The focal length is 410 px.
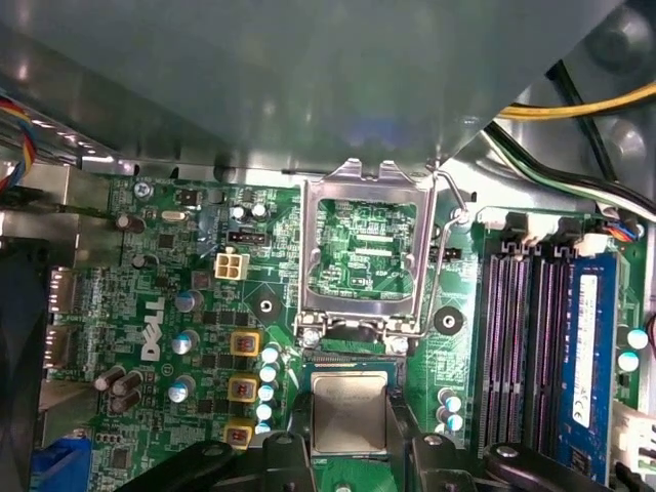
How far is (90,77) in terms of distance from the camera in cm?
9.7

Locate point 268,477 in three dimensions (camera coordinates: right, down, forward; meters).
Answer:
(-0.014, 0.051, 0.090)

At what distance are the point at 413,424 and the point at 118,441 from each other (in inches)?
4.77

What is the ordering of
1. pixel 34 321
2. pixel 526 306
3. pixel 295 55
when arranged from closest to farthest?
1. pixel 295 55
2. pixel 34 321
3. pixel 526 306

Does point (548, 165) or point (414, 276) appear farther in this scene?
point (548, 165)

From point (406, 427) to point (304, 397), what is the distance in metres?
0.043

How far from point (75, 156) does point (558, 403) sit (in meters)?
0.222

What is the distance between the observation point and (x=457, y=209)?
0.164 m

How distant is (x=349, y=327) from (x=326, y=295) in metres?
0.016

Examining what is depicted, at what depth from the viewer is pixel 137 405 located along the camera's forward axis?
16.6cm

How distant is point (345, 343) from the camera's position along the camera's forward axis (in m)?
0.166

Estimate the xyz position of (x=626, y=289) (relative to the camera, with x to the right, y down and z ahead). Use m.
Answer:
(0.124, 0.016, 0.166)

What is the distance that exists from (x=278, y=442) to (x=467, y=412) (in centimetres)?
9.2

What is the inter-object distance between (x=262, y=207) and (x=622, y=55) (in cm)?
17.6

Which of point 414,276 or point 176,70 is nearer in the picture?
point 176,70

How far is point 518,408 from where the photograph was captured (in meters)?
0.160

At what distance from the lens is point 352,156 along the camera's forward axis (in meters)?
0.145

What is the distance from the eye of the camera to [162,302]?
0.551ft

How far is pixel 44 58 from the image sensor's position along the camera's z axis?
89 mm

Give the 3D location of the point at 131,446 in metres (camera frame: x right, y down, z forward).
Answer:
(-0.081, 0.081, 0.165)

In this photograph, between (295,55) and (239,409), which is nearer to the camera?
(295,55)

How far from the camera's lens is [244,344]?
160mm

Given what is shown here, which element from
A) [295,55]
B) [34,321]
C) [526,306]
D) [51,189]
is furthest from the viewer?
[526,306]
